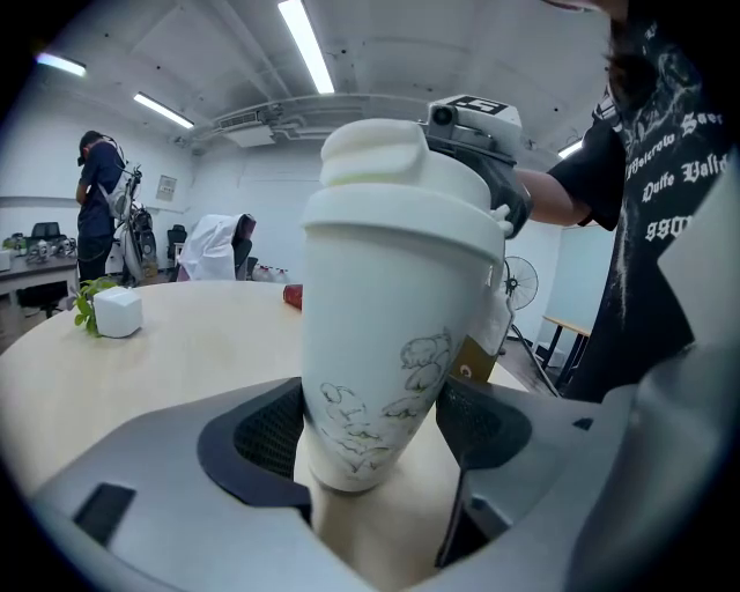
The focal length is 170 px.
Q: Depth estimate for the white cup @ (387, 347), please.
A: In camera coordinates, the white cup @ (387, 347) has a depth of 5.0cm.
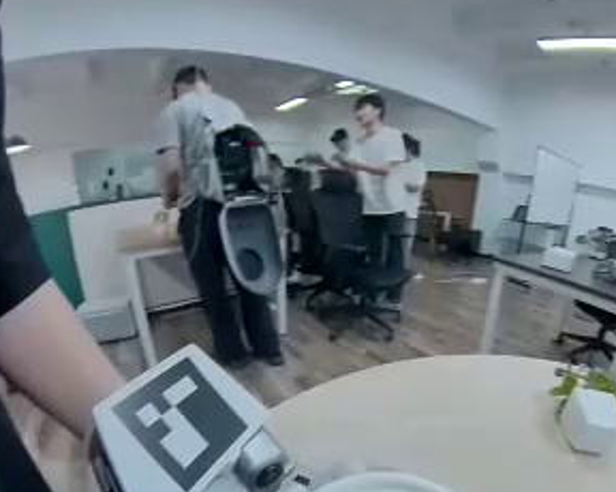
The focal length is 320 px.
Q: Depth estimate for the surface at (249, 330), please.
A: In camera coordinates, the surface at (249, 330) has a depth of 201.8cm.
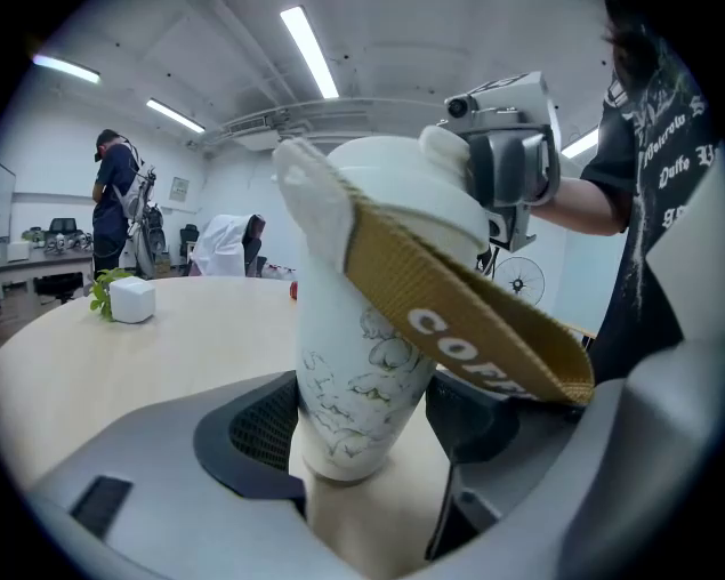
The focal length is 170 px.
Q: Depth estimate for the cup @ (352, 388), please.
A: In camera coordinates, the cup @ (352, 388) has a depth of 5.7cm.
